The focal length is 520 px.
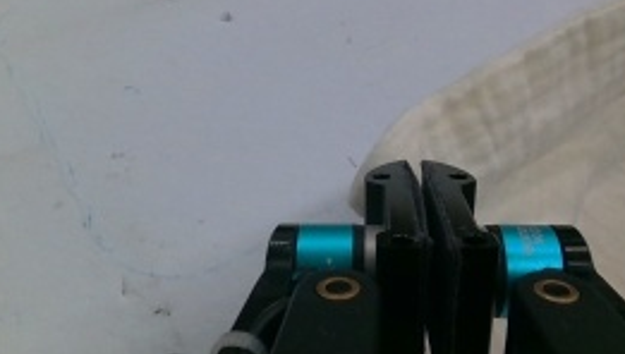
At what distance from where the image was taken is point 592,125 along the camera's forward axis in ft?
0.646

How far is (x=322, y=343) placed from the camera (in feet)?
0.203

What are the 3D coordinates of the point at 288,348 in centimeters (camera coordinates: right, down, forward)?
(-0.3, 2.0, 6.1)

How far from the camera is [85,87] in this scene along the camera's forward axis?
224 mm

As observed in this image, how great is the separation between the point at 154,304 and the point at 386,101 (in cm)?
12.1

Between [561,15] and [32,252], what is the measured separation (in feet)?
0.850

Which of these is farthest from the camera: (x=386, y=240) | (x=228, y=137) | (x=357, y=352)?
(x=228, y=137)

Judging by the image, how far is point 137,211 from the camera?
0.188 metres

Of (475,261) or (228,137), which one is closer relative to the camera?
(475,261)

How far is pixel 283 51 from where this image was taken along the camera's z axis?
9.39 inches

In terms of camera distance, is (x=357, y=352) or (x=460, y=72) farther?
(x=460, y=72)

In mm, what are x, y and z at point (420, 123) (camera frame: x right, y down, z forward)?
(33, -16, 155)

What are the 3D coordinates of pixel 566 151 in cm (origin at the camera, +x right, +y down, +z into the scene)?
(9.9, -1.0, 19.3)

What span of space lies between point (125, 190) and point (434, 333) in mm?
139

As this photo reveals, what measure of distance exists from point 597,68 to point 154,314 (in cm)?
17.3

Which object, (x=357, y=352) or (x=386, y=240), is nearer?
(x=357, y=352)

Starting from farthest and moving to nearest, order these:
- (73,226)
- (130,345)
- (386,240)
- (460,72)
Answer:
(460,72) > (73,226) > (130,345) > (386,240)

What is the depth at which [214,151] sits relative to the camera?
0.204 meters

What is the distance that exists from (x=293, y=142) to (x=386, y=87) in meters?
0.051

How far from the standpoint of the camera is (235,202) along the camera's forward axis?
19.0 centimetres

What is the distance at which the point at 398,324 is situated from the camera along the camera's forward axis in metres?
0.083

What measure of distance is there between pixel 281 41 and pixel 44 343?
0.153 m

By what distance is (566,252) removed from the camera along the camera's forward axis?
0.079m
